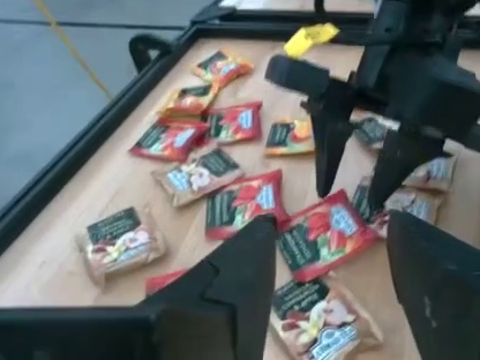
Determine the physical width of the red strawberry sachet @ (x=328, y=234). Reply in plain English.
The breadth of the red strawberry sachet @ (x=328, y=234) is about 7.1 cm.
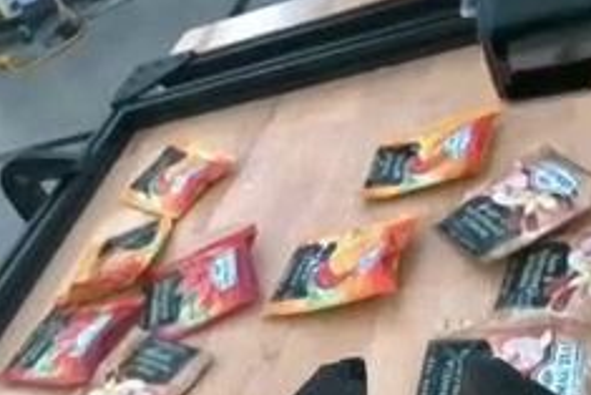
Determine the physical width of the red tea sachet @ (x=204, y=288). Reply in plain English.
The breadth of the red tea sachet @ (x=204, y=288) is about 7.1 cm.
